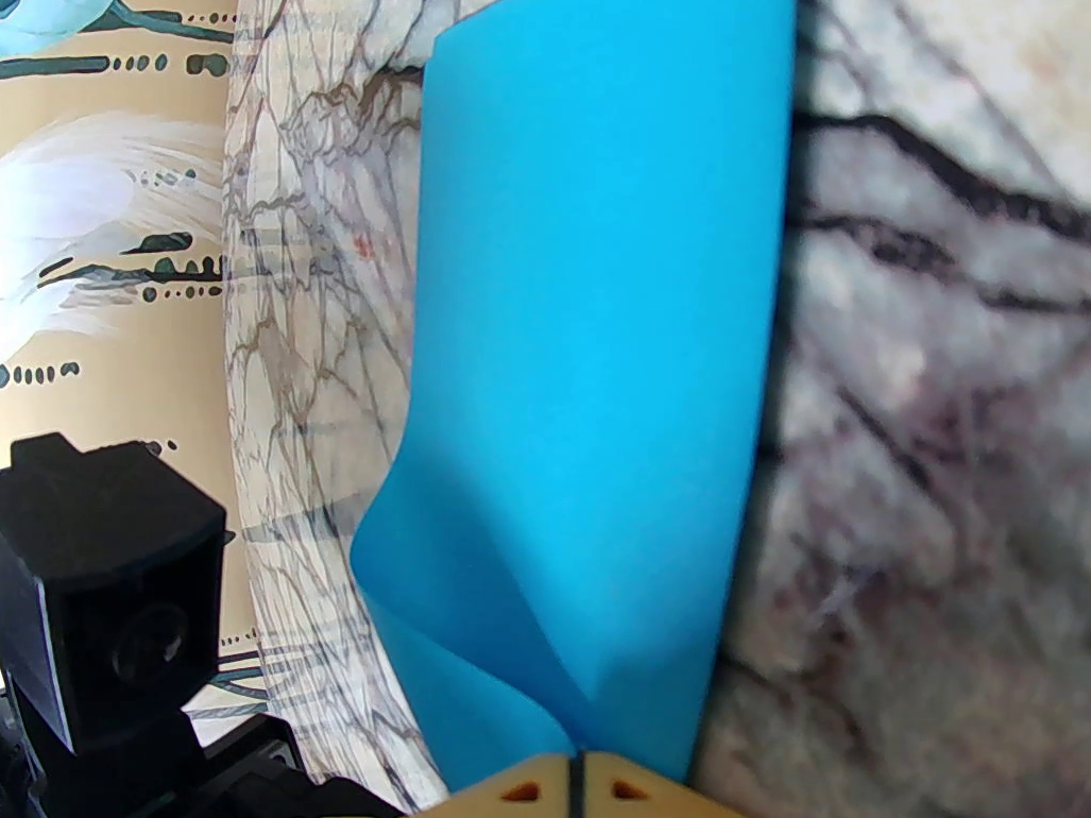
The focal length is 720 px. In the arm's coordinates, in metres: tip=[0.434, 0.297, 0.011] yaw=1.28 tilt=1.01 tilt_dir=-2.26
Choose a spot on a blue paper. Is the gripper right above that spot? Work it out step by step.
Blue paper: pixel (545, 545)
Where the gripper would land: (635, 716)
Offset right in the image ≈ -0.023 m
Offset up in the image ≈ 0.019 m
Image right, in the arm's axes = (cos(yaw), sin(yaw)) = (cos(1.28), sin(1.28)) = (0.287, 0.958)
Image up, in the arm's axes = (-sin(yaw), cos(yaw)) = (-0.958, 0.287)
Move = offset right * image right + offset up * image up = -0.023 * (0.287, 0.958) + 0.019 * (-0.958, 0.287) = (-0.025, -0.017) m
Goal = tip + move = (0.434, 0.297) + (-0.025, -0.017) = (0.409, 0.280) m
Distance to move = sqrt((-0.025)^2 + (-0.017)^2) = 0.030 m
Lined up (within 0.02 m)? 0.030 >= 0.02, so no
